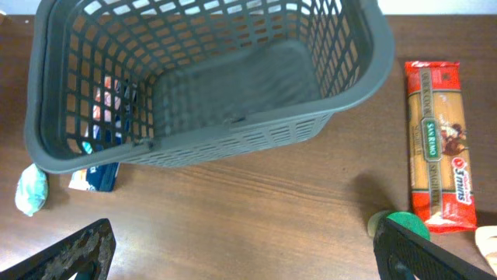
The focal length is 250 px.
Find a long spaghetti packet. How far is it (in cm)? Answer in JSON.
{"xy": [440, 169], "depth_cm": 42.2}
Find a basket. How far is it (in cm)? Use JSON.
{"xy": [178, 82], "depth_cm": 58.3}
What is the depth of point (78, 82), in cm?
38.7
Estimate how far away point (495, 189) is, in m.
0.427
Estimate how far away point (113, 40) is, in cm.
45.5
